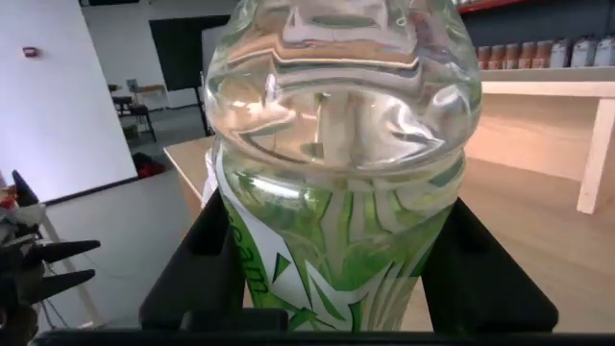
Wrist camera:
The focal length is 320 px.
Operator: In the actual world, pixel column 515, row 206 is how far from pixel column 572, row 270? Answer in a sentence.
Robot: It comes to 0.153 m.
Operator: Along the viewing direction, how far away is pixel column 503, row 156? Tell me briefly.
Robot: About 0.621 m.
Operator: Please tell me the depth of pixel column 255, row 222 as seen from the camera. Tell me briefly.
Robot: Around 0.077 m.
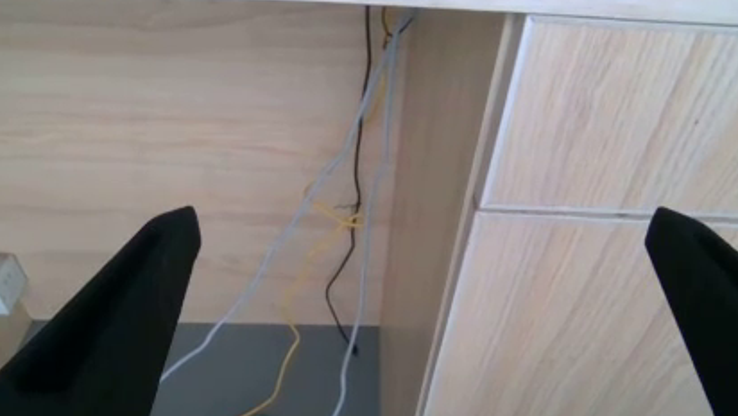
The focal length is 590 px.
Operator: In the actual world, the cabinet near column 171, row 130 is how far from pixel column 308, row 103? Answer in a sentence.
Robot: It comes to 0.228 m.
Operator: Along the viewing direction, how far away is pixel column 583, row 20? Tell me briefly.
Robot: About 0.285 m.
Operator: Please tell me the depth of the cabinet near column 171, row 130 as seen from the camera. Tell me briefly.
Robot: Around 0.964 m.
